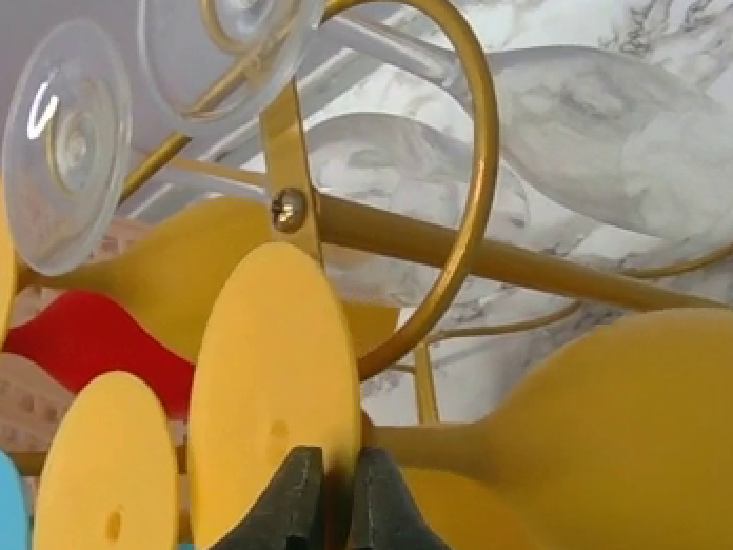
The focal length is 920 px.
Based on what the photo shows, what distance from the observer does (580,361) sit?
205mm

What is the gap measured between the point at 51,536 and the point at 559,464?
13.6cm

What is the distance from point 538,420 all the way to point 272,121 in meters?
0.086

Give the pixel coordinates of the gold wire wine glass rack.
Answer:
(483, 131)

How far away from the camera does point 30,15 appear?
684mm

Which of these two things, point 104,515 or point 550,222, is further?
point 550,222

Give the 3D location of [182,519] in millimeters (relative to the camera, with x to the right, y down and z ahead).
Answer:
(-41, 55, 202)

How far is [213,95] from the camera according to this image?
20.5 centimetres

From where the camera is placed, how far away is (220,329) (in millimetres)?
195

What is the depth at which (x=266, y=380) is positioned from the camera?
0.178 metres

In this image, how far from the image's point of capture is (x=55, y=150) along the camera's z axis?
256 mm

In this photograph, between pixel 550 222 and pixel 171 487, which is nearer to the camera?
pixel 171 487

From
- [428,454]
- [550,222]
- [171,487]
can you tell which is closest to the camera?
[428,454]

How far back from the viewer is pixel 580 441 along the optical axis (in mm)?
190

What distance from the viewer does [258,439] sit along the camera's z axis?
17.7 centimetres

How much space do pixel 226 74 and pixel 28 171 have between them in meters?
0.090

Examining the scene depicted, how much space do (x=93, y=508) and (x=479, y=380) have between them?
1.261 ft

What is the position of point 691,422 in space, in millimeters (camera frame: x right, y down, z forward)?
(72, 33, 198)

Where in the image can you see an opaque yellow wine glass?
(729, 456)
